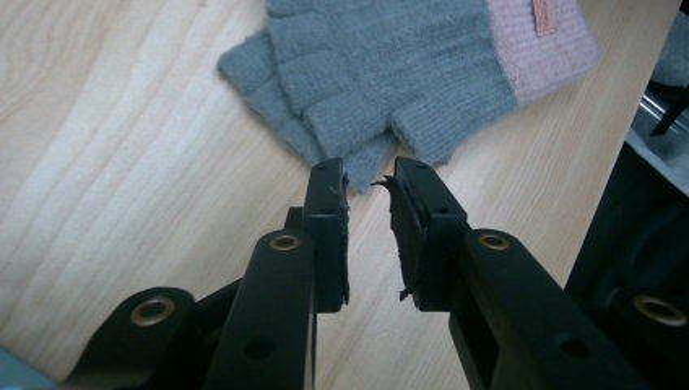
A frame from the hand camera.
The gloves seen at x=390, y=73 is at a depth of 16.9 cm.
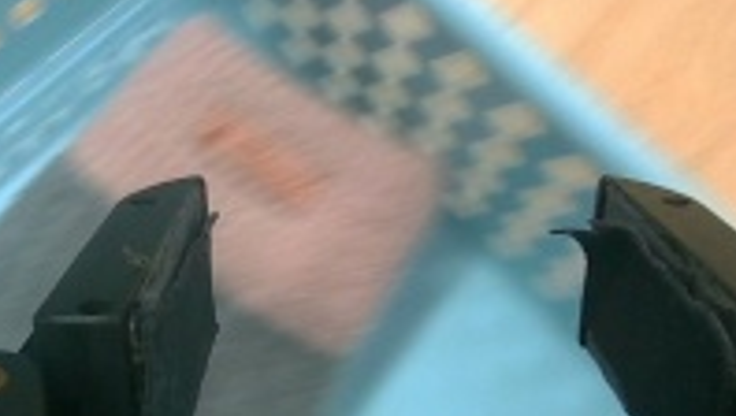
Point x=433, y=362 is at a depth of 21.7 cm.
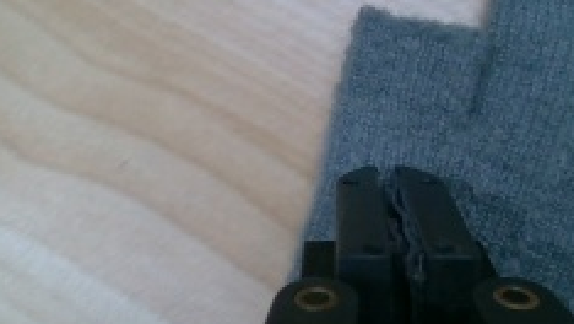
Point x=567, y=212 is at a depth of 9.1 cm.
